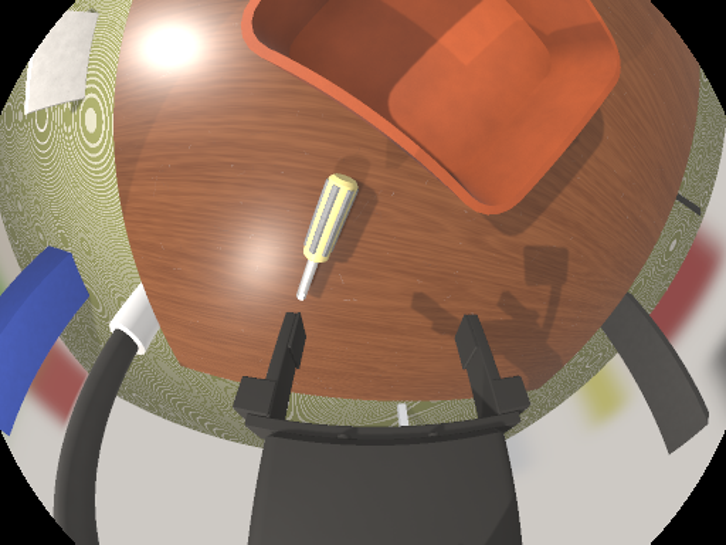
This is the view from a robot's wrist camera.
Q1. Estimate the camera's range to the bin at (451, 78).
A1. around 138 mm

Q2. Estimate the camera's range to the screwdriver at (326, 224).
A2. around 187 mm

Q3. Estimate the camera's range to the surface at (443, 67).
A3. around 132 mm

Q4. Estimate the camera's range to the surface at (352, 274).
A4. around 246 mm

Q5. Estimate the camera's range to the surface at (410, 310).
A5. around 279 mm

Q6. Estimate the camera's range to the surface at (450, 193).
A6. around 199 mm

